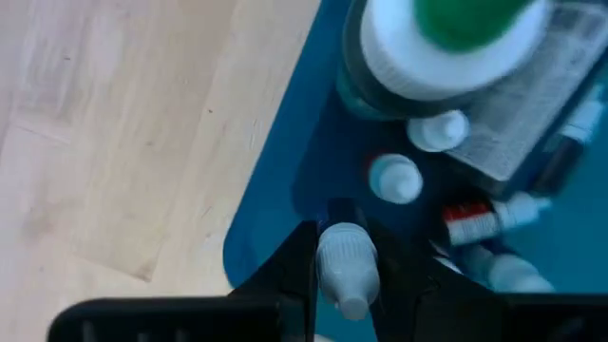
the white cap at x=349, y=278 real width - 14 millimetres
